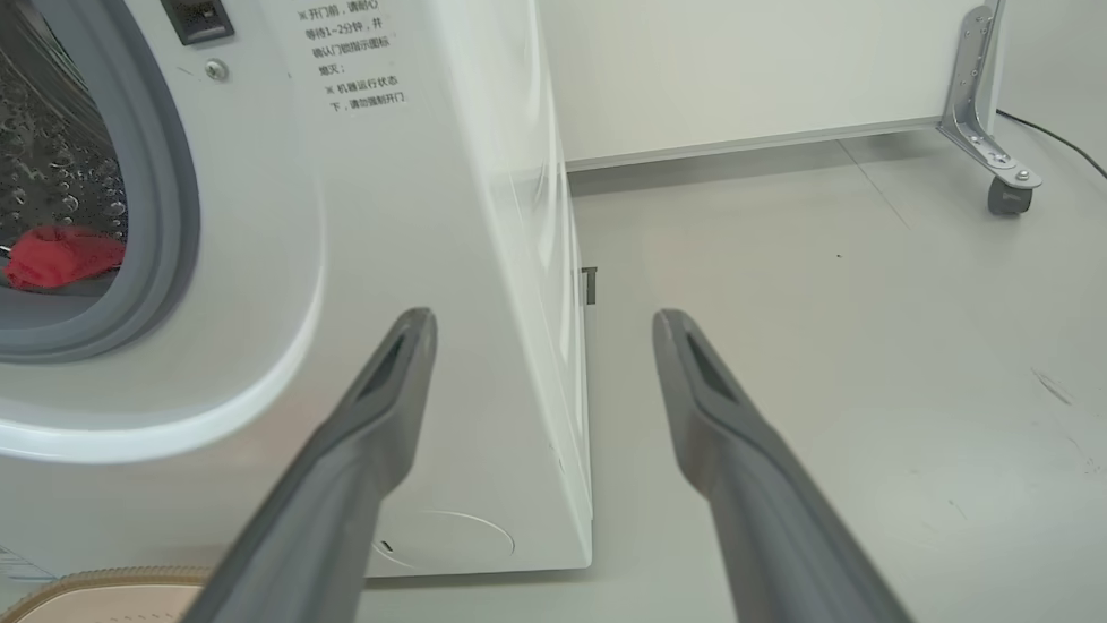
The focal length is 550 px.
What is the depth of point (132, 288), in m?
0.291
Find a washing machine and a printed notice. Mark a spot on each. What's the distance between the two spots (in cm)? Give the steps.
Washing machine: at (203, 61), depth ≈ 21.9 cm
Printed notice: at (344, 22), depth ≈ 19.2 cm
Offset across the image ≈ 6.6 cm
Depth offset = 21.9 - 19.2 = 2.7 cm
Straight-line distance = sqrt(offset across the image^2 + depth offset^2) = sqrt(6.6^2 + 2.7^2) = 7.1 cm
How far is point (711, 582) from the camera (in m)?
0.450
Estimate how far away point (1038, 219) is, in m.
0.694
